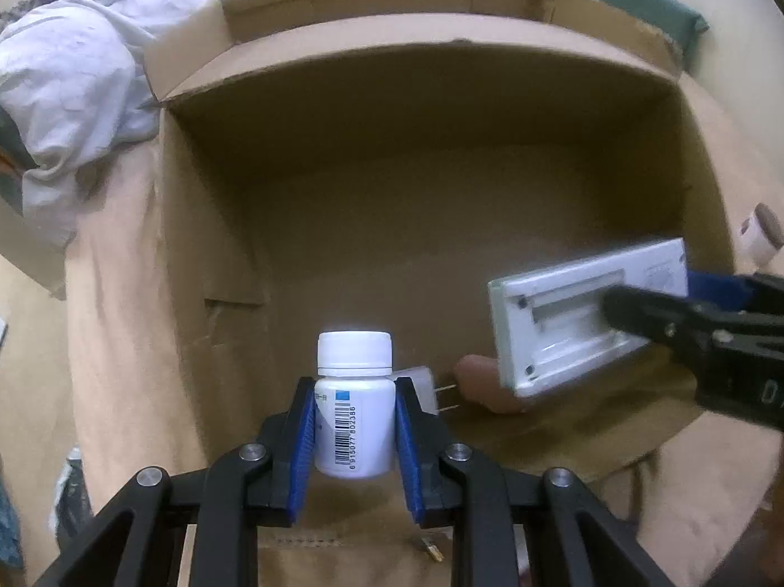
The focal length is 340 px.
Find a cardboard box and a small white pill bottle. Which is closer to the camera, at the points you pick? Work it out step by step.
Cardboard box: at (365, 158), depth: about 20.2 cm
Small white pill bottle: at (353, 389), depth: about 9.9 cm
Compare the depths: 9.9 < 20.2
Closer: small white pill bottle
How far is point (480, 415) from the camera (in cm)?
18.8
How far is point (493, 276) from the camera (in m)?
0.201
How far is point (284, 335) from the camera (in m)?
0.203
